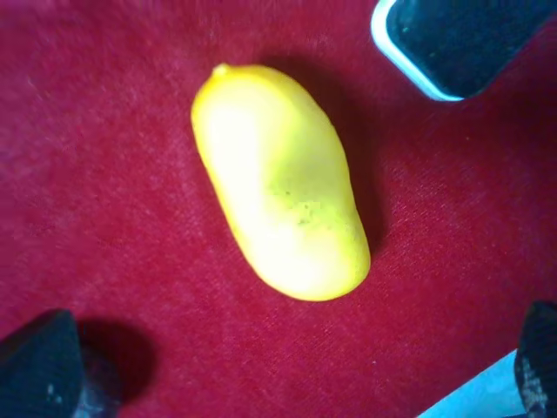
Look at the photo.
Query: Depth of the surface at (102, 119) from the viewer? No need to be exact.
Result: 23 cm.
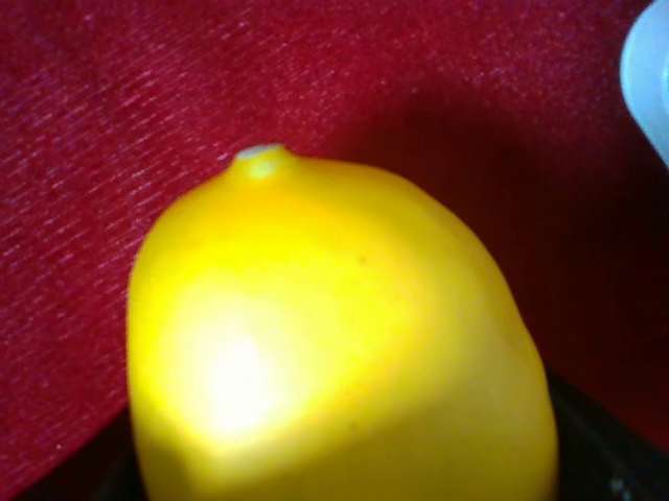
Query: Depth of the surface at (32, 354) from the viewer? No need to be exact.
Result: 13 cm.
